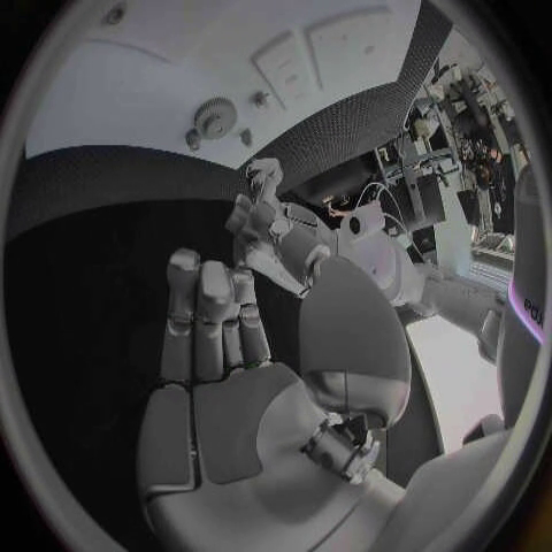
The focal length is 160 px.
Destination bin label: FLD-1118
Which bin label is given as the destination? The destination bin label is FLD-1118.
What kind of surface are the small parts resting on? A smooth, pale surface
Estimate the camera's range to point (351, 179). Tell me briefly. Its depth is about 1182 mm.
point (380, 165) further from lens than the gear at (214, 115) yes
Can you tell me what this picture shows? A fisheye view shows a grey robotic hand in front, another robot hand and arm behind it, and a pale surface with a gear and a few small parts on it.
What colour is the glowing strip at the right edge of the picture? Purple
